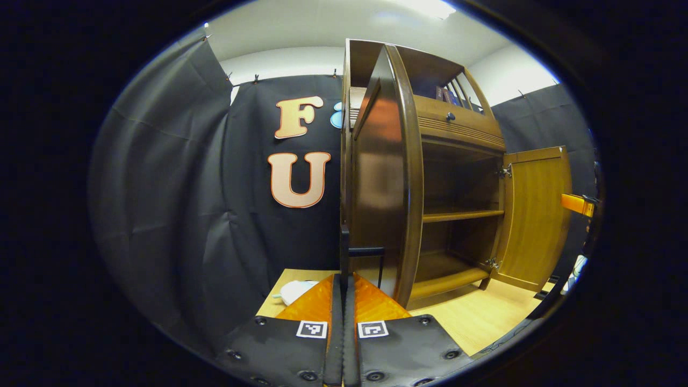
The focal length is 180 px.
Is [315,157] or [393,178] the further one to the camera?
[315,157]

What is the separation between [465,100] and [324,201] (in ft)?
2.901

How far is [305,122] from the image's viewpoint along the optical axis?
79.4cm

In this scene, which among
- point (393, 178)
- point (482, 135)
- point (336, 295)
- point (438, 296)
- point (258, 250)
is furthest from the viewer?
point (258, 250)

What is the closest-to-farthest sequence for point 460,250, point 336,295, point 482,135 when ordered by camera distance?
1. point 336,295
2. point 482,135
3. point 460,250

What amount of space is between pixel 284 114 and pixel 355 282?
0.941m

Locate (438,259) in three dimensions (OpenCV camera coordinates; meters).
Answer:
(0.446, 0.332, 0.661)

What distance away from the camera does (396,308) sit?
7.8 cm

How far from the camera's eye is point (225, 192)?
2.291ft

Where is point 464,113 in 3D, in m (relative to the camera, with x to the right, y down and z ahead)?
(0.366, -0.284, 0.365)

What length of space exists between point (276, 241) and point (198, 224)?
423 millimetres

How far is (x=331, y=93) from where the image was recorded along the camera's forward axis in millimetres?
830

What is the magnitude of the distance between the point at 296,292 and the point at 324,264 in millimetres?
438

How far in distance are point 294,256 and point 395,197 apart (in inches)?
32.98

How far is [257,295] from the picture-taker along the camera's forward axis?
72.4 centimetres

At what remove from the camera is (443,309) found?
391 mm

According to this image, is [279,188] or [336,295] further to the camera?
[279,188]

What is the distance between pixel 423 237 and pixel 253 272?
35.34 inches

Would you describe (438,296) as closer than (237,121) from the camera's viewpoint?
Yes

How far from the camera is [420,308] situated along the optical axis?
0.431m

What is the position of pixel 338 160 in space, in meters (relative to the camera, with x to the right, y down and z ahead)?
(-0.019, -0.194, 0.811)

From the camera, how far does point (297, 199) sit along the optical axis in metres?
0.806

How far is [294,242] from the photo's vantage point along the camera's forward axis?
0.833 metres
